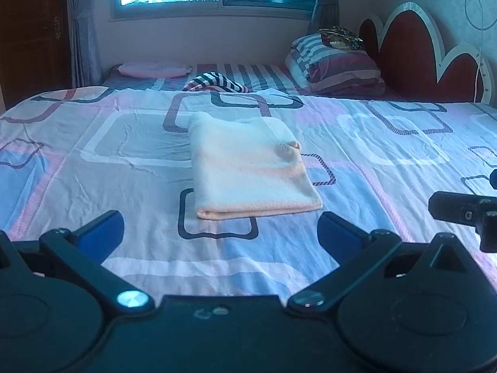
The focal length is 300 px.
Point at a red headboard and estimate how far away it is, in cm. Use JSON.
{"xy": [413, 47], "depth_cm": 150.6}
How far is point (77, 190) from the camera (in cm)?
44.0
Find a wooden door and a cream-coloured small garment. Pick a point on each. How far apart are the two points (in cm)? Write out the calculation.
Wooden door: at (29, 11), depth ~ 197.8 cm
Cream-coloured small garment: at (251, 172), depth ~ 47.2 cm
Offset across the image ~ 206.4 cm
Depth offset = 197.8 - 47.2 = 150.6 cm
Distance = sqrt(offset across the image**2 + depth offset**2) = sqrt(206.4**2 + 150.6**2) = 255.5 cm
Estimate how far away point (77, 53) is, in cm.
208.2
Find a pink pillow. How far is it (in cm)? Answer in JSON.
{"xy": [153, 69], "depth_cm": 204.7}
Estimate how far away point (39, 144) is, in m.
0.55
